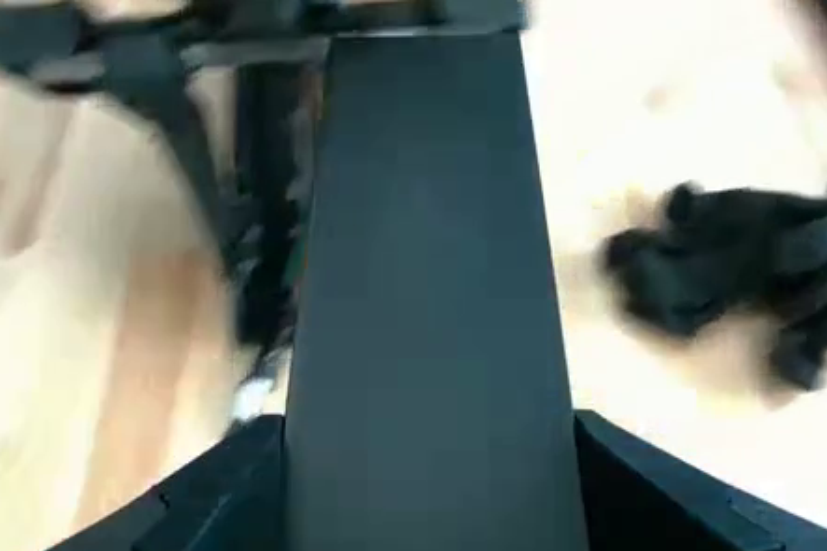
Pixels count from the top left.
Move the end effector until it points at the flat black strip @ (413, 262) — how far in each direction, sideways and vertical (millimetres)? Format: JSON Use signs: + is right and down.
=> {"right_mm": -3, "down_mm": -31}
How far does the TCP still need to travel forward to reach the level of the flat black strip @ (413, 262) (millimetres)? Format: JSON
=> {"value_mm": 9}
